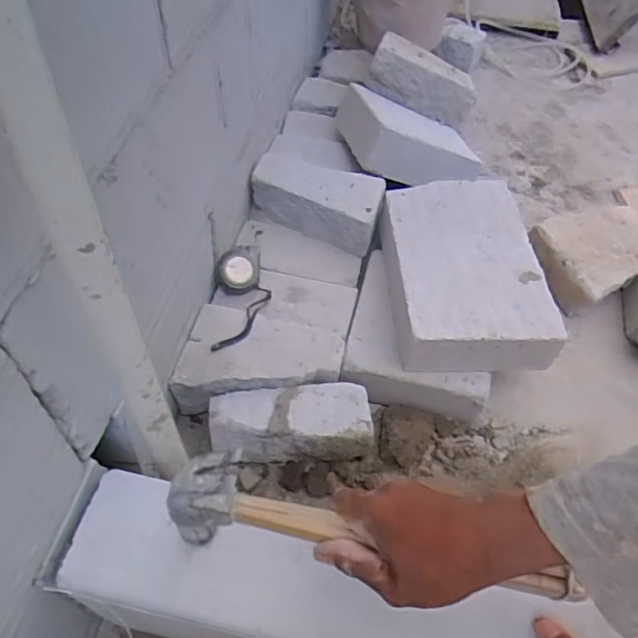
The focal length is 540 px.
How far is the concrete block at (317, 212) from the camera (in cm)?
86.9
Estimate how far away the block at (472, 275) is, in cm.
78.3
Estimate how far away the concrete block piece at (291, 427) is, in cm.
69.2
